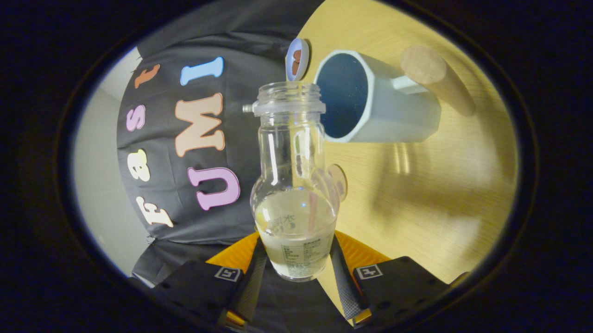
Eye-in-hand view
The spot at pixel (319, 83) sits 12.5 centimetres from the camera.
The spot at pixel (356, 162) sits 24.9 centimetres from the camera.
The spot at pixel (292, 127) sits 7.8 centimetres from the camera.
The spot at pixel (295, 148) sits 8.2 centimetres from the camera.
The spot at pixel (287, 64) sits 42.2 centimetres from the camera.
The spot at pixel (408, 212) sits 15.3 centimetres from the camera.
